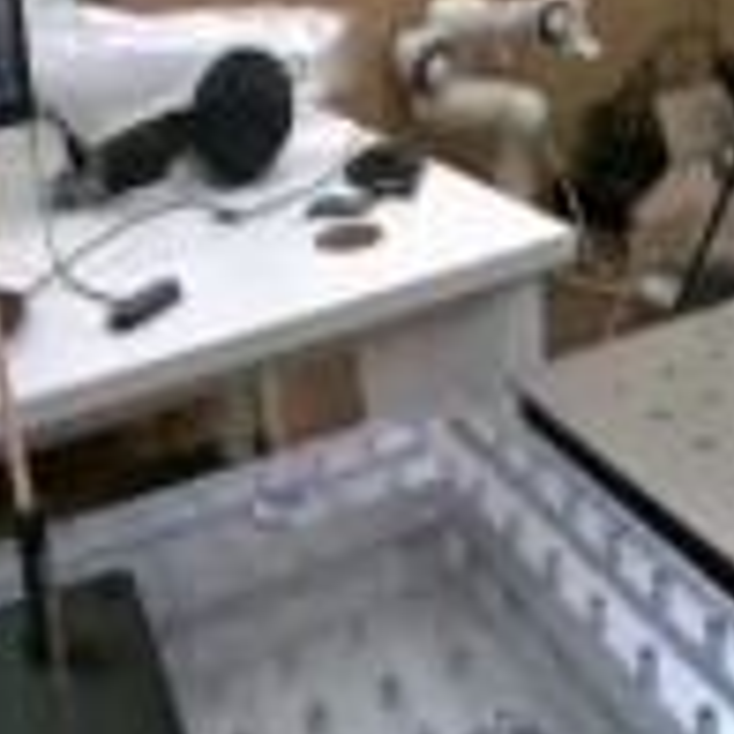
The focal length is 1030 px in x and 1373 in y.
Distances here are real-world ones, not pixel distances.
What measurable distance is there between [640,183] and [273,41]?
6.754 feet

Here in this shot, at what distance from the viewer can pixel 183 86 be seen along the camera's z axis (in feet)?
3.60

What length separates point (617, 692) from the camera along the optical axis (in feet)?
1.07

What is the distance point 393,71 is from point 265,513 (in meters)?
2.40

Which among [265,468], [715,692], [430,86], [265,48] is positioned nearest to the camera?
[715,692]

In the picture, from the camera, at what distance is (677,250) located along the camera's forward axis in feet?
7.64

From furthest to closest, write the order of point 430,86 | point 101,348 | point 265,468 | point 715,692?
point 430,86 → point 101,348 → point 265,468 → point 715,692

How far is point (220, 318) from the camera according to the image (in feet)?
2.50

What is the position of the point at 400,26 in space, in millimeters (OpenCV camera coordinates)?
(90, -682, 2715)

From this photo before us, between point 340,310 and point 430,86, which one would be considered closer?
point 340,310

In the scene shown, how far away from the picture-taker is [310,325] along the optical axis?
756mm

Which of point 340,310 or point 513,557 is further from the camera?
point 340,310

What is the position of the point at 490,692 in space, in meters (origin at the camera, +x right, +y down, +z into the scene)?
(0.035, 0.072, 0.329)

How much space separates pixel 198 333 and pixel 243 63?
0.34m

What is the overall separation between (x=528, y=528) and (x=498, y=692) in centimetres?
7.5

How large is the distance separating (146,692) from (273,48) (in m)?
0.87

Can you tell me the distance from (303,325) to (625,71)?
2651 mm

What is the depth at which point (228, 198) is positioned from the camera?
988 mm

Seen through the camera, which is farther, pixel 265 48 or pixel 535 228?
pixel 265 48

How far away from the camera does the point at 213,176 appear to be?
1.03 metres

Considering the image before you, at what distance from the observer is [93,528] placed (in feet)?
1.37

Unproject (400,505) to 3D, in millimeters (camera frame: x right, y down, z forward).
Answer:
(12, 39, 414)

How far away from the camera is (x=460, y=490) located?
0.42 metres
